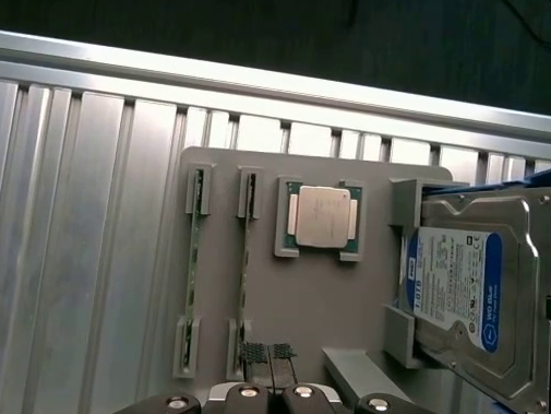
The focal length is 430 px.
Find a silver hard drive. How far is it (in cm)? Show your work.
Pixel: (476, 285)
Opposite edges: (472, 383), (479, 192)
Apparent size = √((479 − 472)² + (383 − 192)²) = 191 px
Actual size ≈ 10.0 cm
Depth = focal length × actual size ÷ apparent size = 430 × 10.0 ÷ 191 = 22.5 cm
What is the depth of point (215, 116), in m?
0.33
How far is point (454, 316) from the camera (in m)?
0.24
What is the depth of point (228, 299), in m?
0.31
